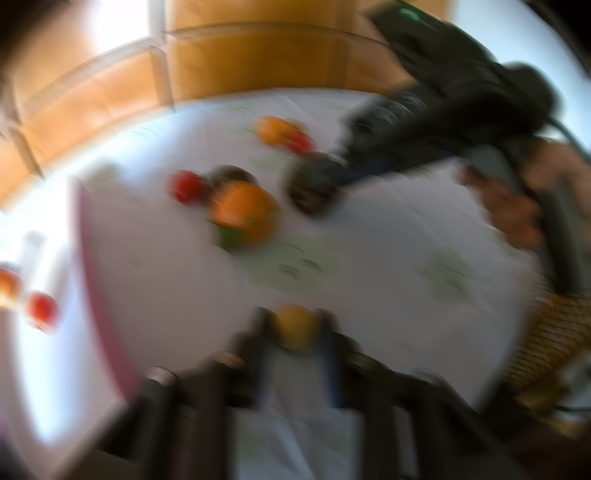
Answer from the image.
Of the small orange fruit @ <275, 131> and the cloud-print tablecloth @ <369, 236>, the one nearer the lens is the cloud-print tablecloth.
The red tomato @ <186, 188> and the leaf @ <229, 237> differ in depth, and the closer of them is the leaf.
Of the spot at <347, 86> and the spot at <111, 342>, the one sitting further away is the spot at <347, 86>.
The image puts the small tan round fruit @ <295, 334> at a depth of 10 cm.
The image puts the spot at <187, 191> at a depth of 16 cm.
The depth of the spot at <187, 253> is 15 cm.
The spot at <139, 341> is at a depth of 11 cm.
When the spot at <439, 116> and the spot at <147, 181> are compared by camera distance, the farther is the spot at <147, 181>.
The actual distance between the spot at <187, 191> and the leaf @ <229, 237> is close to 7 cm.
